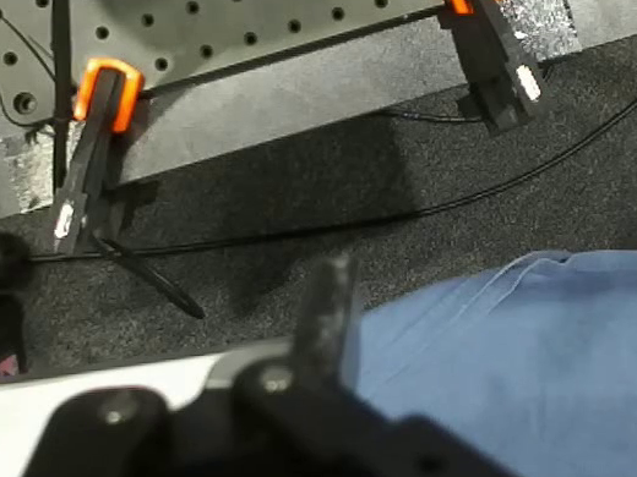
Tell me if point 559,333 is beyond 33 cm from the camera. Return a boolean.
True
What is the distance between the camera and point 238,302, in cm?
135.2 cm.
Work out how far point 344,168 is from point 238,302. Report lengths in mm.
252 mm.
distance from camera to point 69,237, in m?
0.492 m.
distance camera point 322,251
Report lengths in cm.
134.0 cm.
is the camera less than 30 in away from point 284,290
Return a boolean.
False
